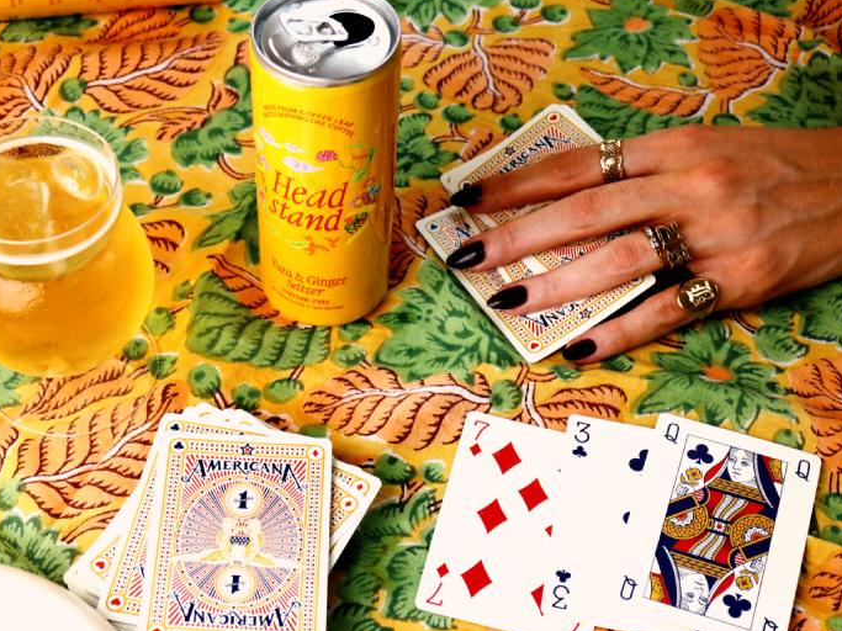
How far into the scene is the playing card at [726, 535], counting from the camera? Tell me briefly.
Answer:
Approximately 0.665 metres.
Say the depth of the silver can lid. Answer in a sentence.
Answer:
The silver can lid sits about 0.629 metres away.
Camera-to-can of headstand at [326, 147] range? Answer in a sentence.
Answer:
I'd say 0.642 metres.
